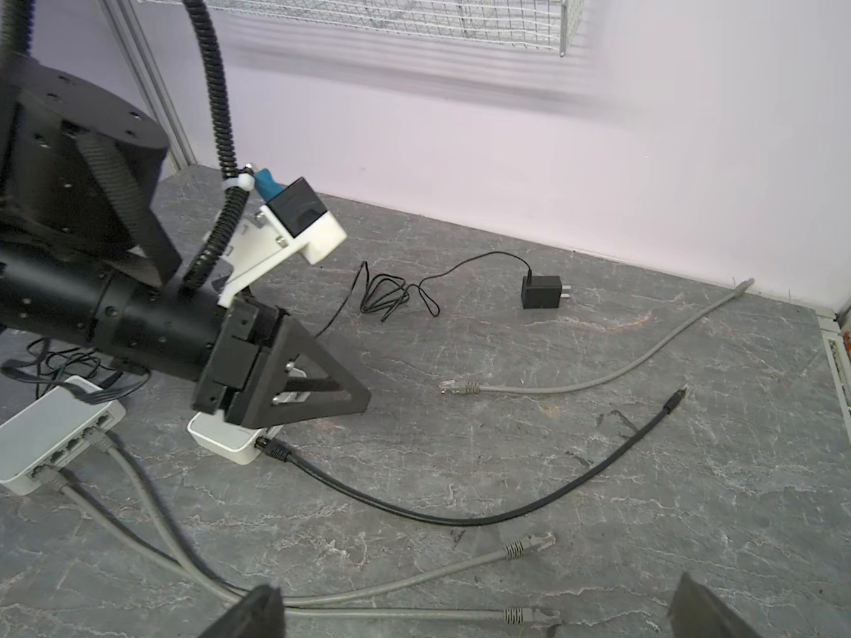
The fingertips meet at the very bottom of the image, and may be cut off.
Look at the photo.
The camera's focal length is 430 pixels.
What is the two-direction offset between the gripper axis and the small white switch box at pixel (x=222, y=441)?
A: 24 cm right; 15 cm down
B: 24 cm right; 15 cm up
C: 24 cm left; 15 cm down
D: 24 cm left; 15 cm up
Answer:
C
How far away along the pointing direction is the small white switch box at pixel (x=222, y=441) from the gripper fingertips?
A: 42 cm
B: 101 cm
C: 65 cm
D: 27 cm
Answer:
D
